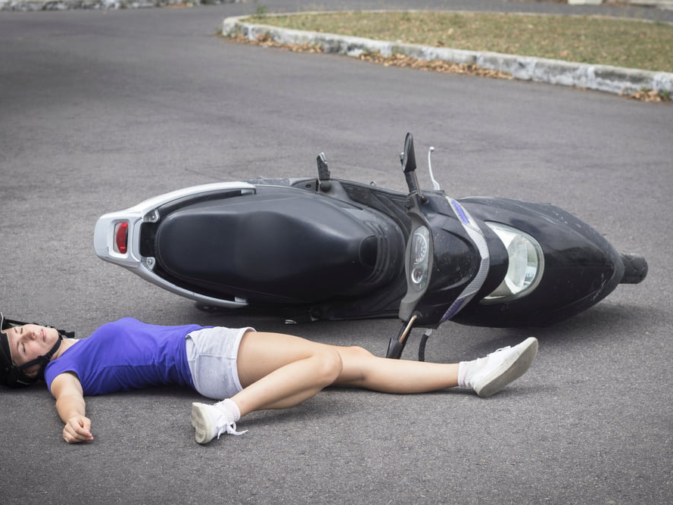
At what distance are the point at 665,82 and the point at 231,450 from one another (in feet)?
27.2

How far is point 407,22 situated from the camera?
50.9ft

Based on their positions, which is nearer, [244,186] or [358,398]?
[358,398]

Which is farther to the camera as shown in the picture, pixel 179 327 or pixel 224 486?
pixel 179 327

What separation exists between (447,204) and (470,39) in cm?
1011

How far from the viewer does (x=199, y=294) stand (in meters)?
4.13

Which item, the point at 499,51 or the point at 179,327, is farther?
the point at 499,51

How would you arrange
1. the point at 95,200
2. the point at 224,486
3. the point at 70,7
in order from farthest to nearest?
the point at 70,7 → the point at 95,200 → the point at 224,486

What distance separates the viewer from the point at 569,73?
1071cm

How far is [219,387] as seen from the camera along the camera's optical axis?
3421 millimetres

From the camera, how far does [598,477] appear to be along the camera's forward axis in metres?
2.89

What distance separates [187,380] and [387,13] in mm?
14536

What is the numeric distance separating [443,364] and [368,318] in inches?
26.2

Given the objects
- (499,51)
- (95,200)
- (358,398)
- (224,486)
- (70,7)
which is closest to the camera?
(224,486)

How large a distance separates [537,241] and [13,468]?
2.33 metres

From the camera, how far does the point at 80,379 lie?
11.4 ft

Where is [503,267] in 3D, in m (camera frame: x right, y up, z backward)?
(0.70, -0.06, -3.82)

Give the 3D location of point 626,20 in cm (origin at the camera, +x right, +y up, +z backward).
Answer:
(539, 432, -1688)

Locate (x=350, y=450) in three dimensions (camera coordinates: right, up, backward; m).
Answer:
(0.05, -0.67, -3.09)

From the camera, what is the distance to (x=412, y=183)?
3.85 metres

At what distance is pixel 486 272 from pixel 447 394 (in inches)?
22.0

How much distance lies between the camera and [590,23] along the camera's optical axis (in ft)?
52.2

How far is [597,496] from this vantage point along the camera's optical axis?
2774 mm
